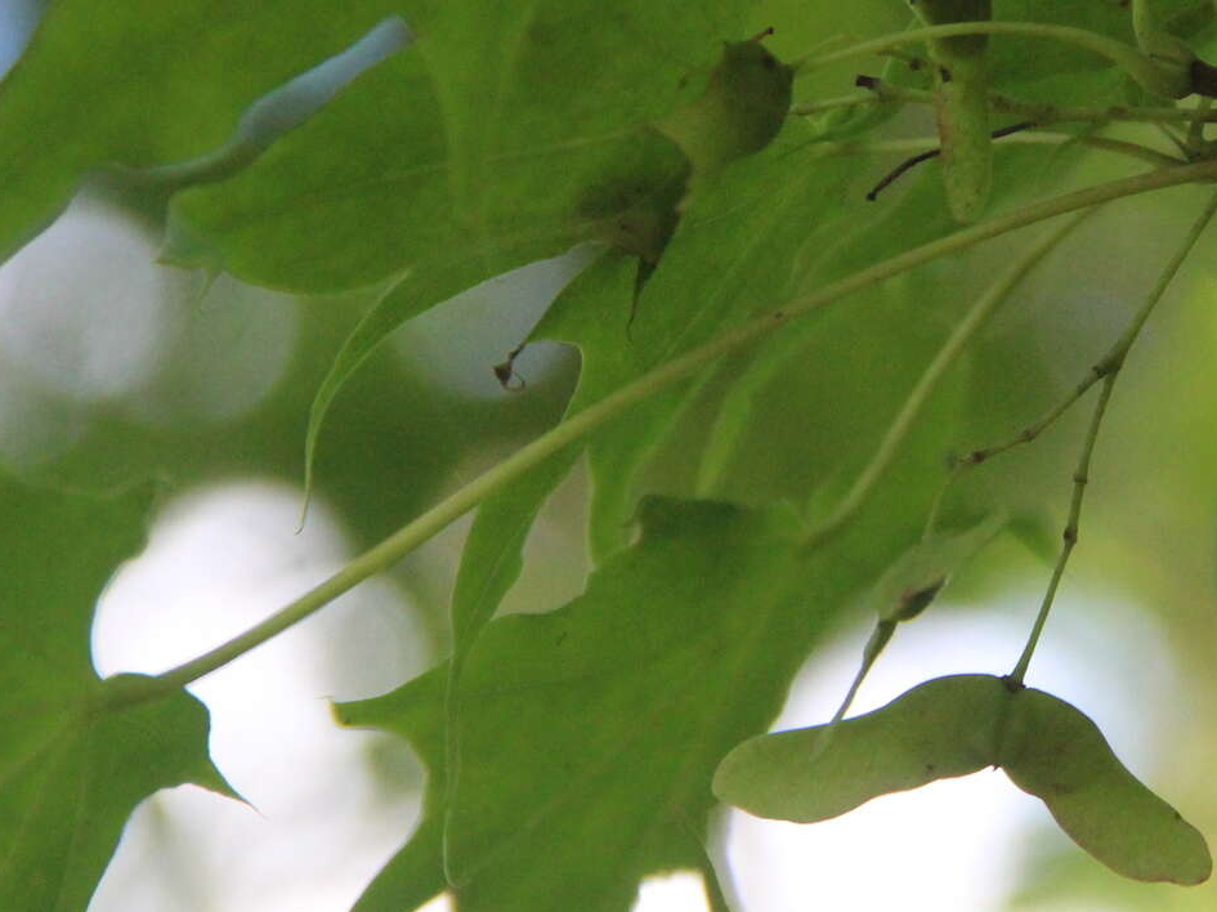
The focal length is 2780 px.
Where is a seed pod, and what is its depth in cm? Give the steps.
Location: (971, 747)
Endpoints: (738, 747), (1203, 836)
Size in pixels = √((1203 − 738)² + (836 − 747)²) = 473 px
True size ≈ 4.1 cm
Distance from the camera = focal length × true size / size in pixels = 2780 × 4.1 / 473 = 24.1 cm
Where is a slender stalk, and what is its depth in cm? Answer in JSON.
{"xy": [660, 383], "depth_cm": 25.1}
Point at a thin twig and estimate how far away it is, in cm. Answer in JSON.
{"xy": [1100, 418], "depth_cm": 25.4}
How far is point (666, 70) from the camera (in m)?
0.234
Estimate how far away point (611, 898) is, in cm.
28.9
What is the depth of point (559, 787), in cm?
27.6
